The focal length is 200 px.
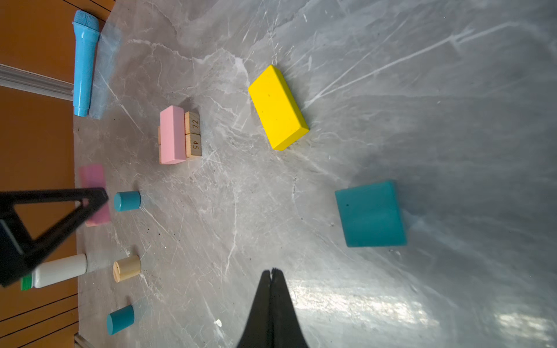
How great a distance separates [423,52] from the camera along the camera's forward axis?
116 mm

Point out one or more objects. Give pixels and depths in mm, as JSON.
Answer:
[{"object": "teal cube", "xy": [370, 215], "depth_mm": 103}]

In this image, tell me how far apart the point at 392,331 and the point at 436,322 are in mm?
25

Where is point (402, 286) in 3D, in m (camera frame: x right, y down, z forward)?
(0.080, 0.068, 0.119)

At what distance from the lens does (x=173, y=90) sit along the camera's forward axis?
279 mm

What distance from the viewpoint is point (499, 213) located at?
0.097 metres

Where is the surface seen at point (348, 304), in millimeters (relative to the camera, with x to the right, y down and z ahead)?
(54, 89, 137)

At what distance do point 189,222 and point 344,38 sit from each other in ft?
0.807

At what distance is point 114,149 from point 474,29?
0.538m

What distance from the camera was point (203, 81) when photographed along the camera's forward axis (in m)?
0.239

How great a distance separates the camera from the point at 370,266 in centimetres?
13.0

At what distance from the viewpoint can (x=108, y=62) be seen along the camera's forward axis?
1.477 feet

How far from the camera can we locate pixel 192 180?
24.8 cm

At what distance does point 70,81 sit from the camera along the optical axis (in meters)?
0.663

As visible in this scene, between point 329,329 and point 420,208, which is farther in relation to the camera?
point 329,329

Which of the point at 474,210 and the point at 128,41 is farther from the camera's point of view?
the point at 128,41

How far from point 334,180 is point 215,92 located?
0.164 m

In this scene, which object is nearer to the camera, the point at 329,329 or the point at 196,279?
the point at 329,329
